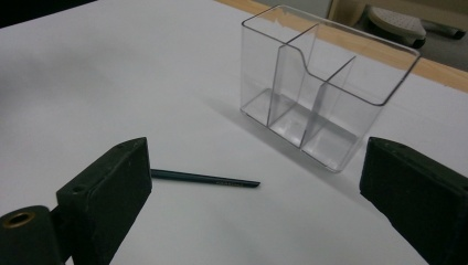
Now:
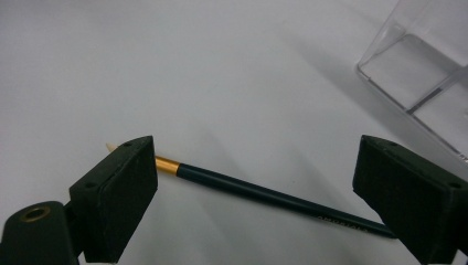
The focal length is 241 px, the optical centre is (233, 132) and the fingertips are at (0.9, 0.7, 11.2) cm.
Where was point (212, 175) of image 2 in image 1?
[168, 172]
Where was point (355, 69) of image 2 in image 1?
[239, 109]
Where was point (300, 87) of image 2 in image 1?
[209, 123]
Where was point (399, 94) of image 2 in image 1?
[262, 119]
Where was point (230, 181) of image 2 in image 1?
[177, 173]
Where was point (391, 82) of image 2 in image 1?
[258, 113]
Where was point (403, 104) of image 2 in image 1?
[264, 123]
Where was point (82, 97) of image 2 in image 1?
[79, 145]
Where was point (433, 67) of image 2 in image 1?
[280, 103]
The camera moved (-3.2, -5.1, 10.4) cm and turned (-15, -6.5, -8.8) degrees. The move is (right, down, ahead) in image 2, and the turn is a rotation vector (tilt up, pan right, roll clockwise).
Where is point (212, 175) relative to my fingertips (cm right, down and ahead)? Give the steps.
In image 1: (168, 172)
Lens distortion: small
Without the rotation = (168, 172) rotated by (15, 6.5, 8.8) degrees = (196, 100)
Parallax in y = 100 - 175 = -75 px
Pixels from centre = 100 - 132 = -32 px
Depth = (focal length * move down - pixels from centre * move ahead) / parallax = (241 * (-5.1) - (-32) * 10.4) / (-75) = (-1229.1 - (-332.8)) / (-75) = -896.3 / (-75) = 12.0 cm
Right of the camera = (x - centre x) * depth / focal length = (212 - 233) * 12.0 / 241 = -1.0 cm
Down from the camera = (y - centre y) * depth / focal length = (175 - 132) * 12.0 / 241 = 2.1 cm
From the fingertips = (right, down, depth) - fingertips = (-1.0, 2.1, 12.0) - (0.9, 0.7, 11.2) = (-1.9, 1.4, 0.8) cm
Between the fingers? maybe
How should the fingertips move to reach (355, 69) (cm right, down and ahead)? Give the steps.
In image 1: (239, 109)
Lens distortion: small
Without the rotation = (239, 109) rotated by (15, 6.5, 8.8) degrees = (277, 45)
Parallax in x = 277 - 355 = -78 px
Pixels from centre = 277 - 233 = 44 px
Depth = (focal length * move right - pixels from centre * move ahead) / parallax = (241 * (-3.2) - 44 * 10.4) / (-78) = (-771.2 - 457.6) / (-78) = -1228.8 / (-78) = 15.8 cm
Right of the camera = (x - centre x) * depth / focal length = (355 - 233) * 15.8 / 241 = 8.0 cm
Down from the camera = (y - centre y) * depth / focal length = (69 - 132) * 15.8 / 241 = -4.1 cm
From the fingertips = (right, down, depth) - fingertips = (8.0, -4.1, 15.8) - (0.9, 0.7, 11.2) = (7.1, -4.8, 4.6) cm
Between the fingers? no
